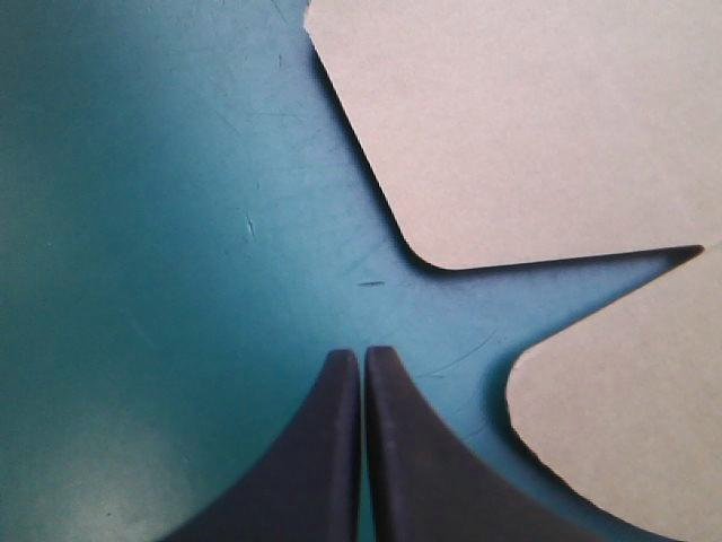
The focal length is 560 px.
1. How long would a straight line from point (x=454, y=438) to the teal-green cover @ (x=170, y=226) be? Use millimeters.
161 mm
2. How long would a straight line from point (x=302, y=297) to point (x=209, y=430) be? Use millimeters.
57 mm
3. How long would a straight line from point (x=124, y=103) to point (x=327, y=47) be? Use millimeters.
85 mm
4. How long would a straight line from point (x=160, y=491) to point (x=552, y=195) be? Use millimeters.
178 mm
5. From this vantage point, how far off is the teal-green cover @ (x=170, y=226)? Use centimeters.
21.4 cm
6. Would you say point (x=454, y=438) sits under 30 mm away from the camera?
no
